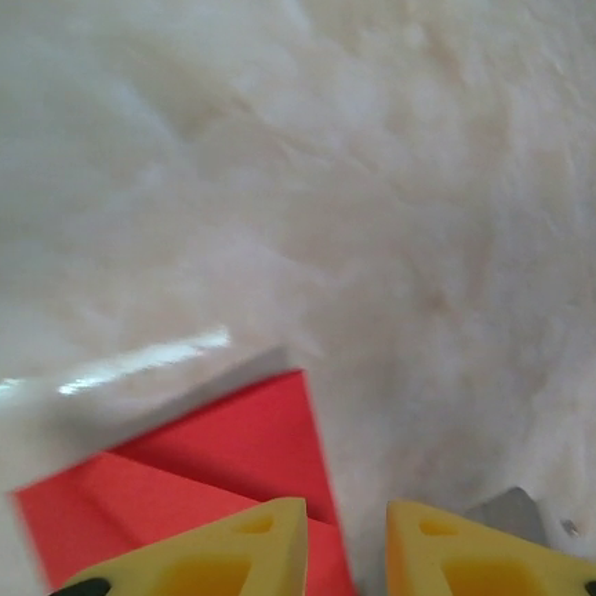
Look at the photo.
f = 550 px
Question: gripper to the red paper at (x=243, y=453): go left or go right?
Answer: left

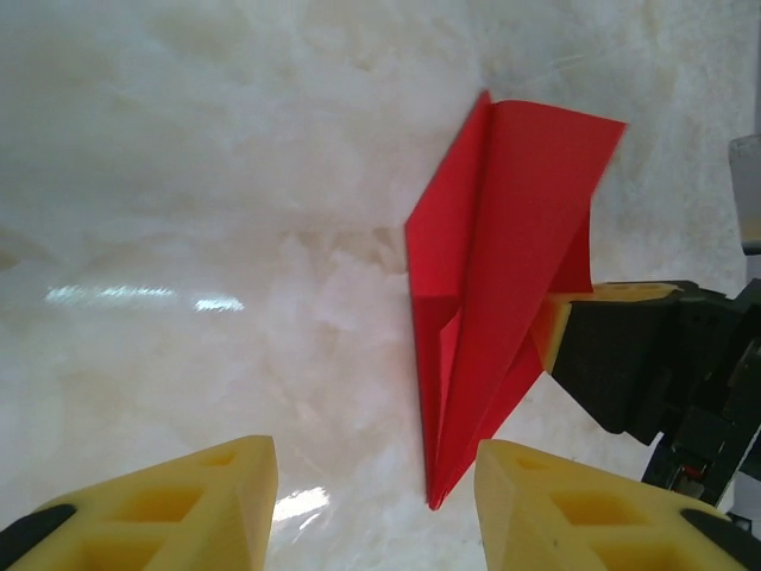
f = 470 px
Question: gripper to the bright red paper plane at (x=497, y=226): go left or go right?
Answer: right

